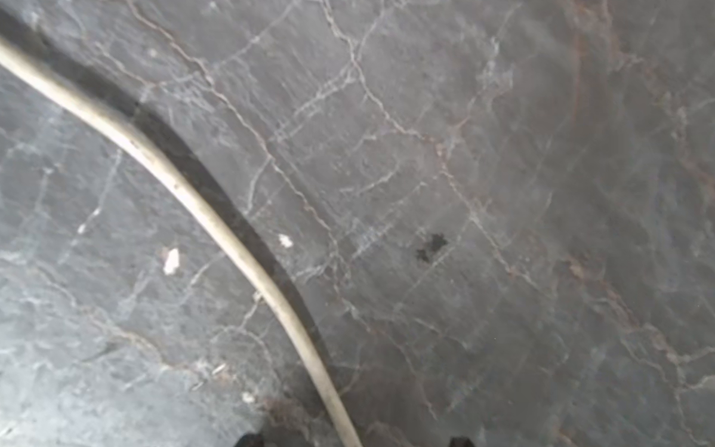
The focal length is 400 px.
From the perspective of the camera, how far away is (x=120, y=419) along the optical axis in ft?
0.303

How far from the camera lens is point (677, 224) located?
0.120m

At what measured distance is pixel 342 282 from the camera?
0.101 m

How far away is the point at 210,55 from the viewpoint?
0.306 ft

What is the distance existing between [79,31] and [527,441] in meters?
0.148

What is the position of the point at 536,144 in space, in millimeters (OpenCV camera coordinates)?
(49, -20, 110)

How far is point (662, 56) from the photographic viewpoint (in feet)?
0.384

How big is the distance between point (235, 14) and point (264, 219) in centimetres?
4.5

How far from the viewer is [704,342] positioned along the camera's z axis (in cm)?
12.4

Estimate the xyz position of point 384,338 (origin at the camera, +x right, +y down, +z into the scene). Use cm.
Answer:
(0.7, 2.8, 10.4)

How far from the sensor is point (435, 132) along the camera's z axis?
10.4cm

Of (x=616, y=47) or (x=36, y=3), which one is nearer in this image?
(x=36, y=3)

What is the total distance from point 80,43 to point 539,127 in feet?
0.371

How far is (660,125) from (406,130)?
7.9cm

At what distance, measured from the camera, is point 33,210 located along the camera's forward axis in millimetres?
88

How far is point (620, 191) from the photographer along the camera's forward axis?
116mm

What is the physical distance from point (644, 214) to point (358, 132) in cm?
8.8

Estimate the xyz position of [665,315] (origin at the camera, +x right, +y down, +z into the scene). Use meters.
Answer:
(0.094, 0.026, 0.121)

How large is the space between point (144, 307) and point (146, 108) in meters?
0.042

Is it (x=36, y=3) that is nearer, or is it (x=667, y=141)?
(x=36, y=3)
